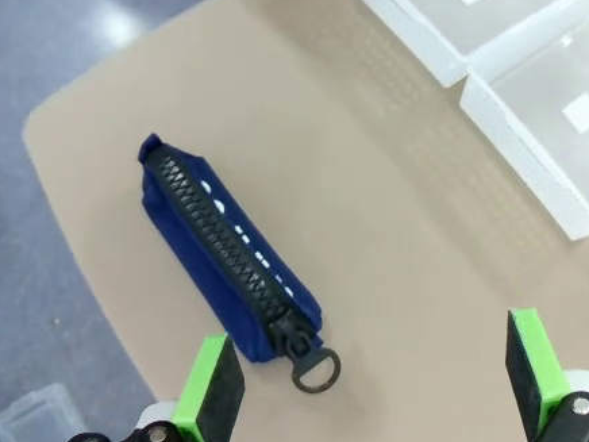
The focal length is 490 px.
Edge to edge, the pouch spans 0.078 m.
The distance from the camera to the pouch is 0.362 m.
